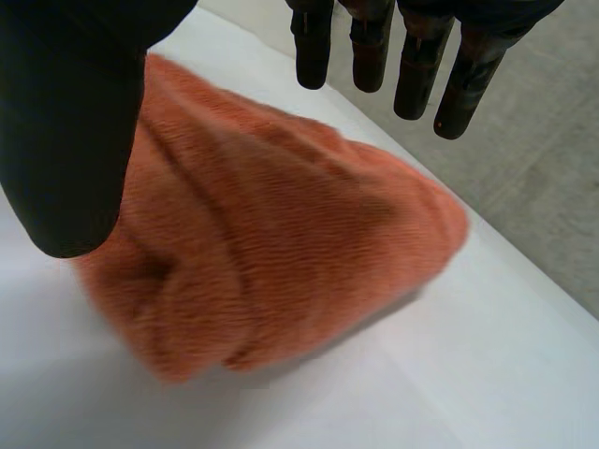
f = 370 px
Which sits further from the lens, point 557,268 or point 576,327?
A: point 576,327
B: point 557,268
B
depth of point 268,393
A: 3.2 in
B: 5.8 in
B
Which has the larger depth value, point 227,387 or point 452,433?
A: point 452,433
B: point 227,387
A
how far away is point 383,334 from the camera in this shot
A: 13.3 in
B: 8.5 in
B
Estimate the distance from the camera to point 427,127.
A: 16.4 in
B: 29.3 in
B
Distance between point 576,327 and point 557,268 please
A: 13.6 in
B: 6.8 in
B
Calculate the distance from point 427,127 to point 268,393.
A: 27.8 in
B: 132.6 in
C: 60.7 in
A
So how far is point 227,387 from point 452,433?
A: 4.8 in
B: 2.3 in
A
